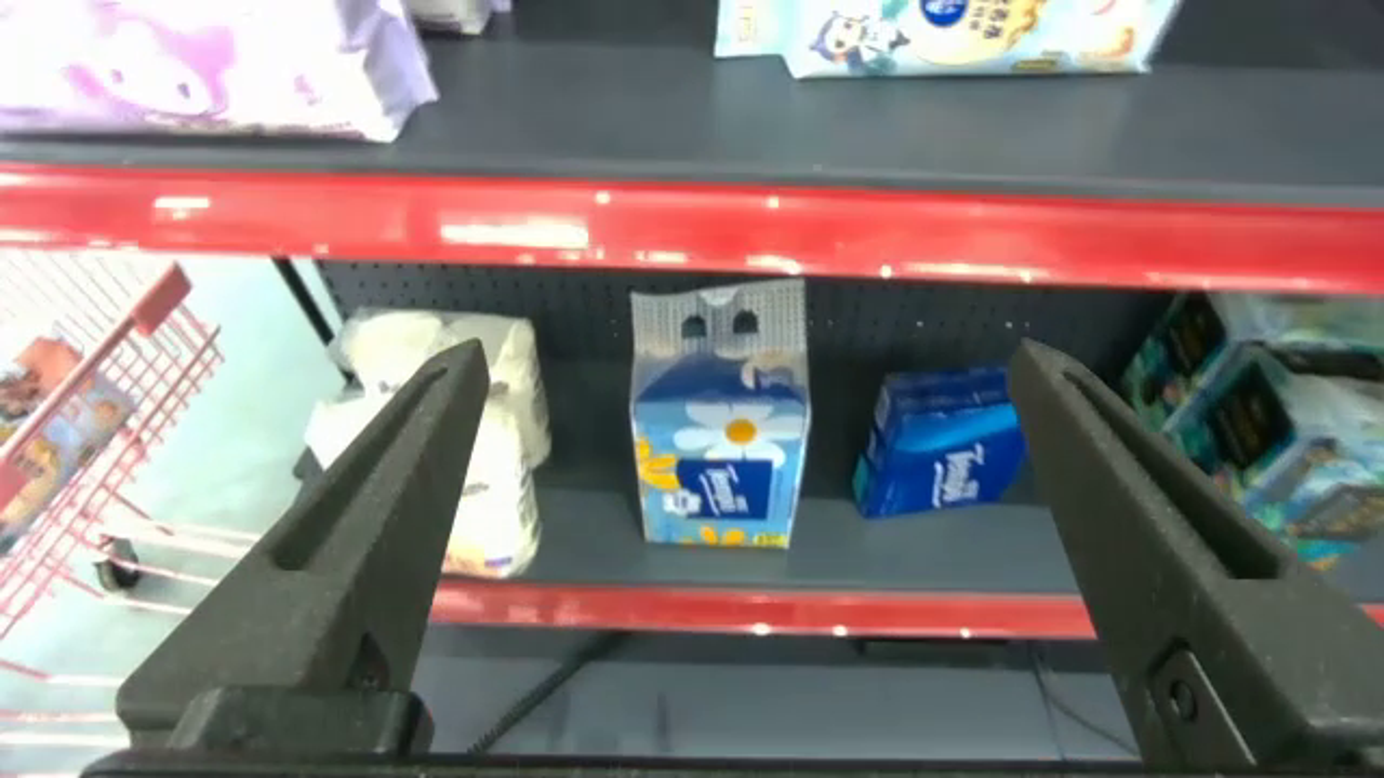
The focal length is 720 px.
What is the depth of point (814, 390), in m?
0.794
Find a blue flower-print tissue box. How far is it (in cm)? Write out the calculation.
Position in the image: (721, 441)
Edge pixels: (630, 413), (809, 413)
Size in pixels = 809 - 630 = 179 px
Real size: about 13.2 cm
Depth = focal length * real size / size in pixels = 720 * 13.2 / 179 = 53.1 cm
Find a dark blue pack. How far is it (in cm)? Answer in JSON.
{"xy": [950, 441], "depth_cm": 60.3}
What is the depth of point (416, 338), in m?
0.635
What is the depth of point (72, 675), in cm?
105.9
